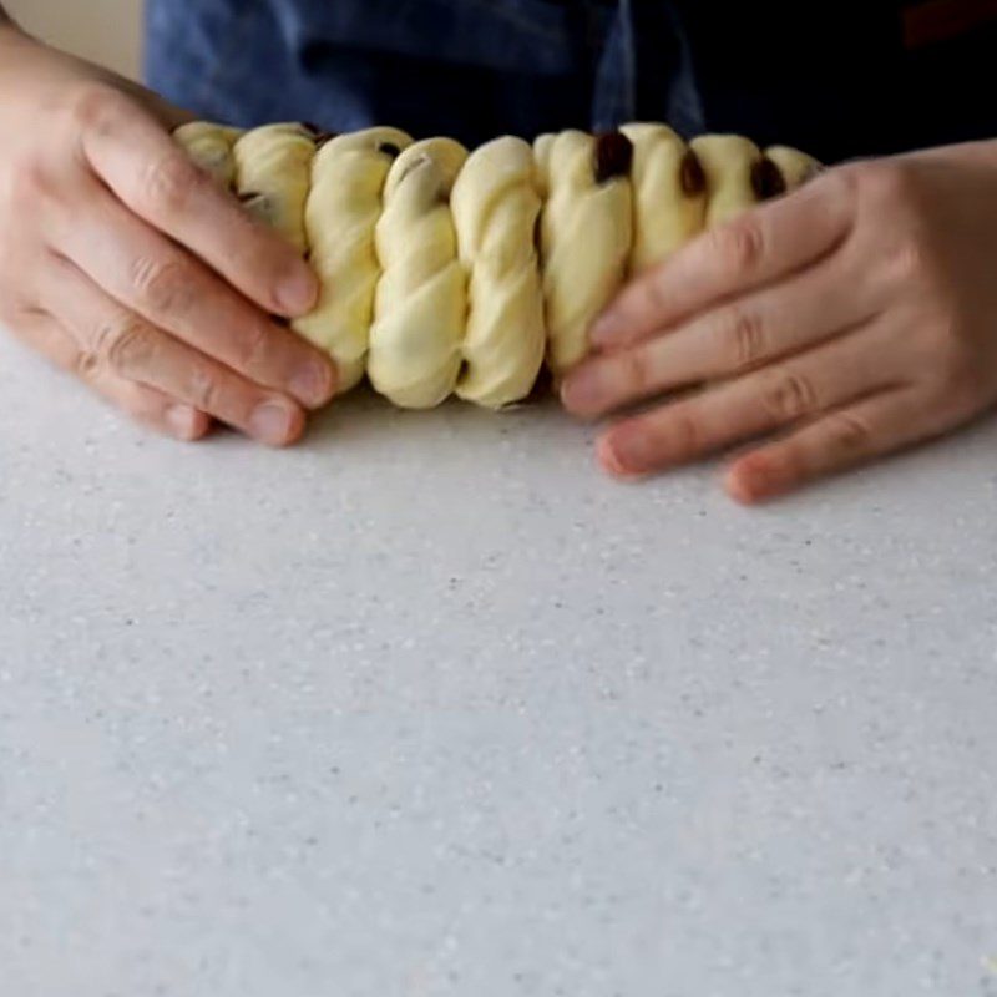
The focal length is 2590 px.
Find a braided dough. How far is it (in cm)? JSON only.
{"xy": [479, 237], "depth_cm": 71.1}
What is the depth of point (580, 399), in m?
0.734
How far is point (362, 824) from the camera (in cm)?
62.4
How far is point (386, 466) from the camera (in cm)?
73.2
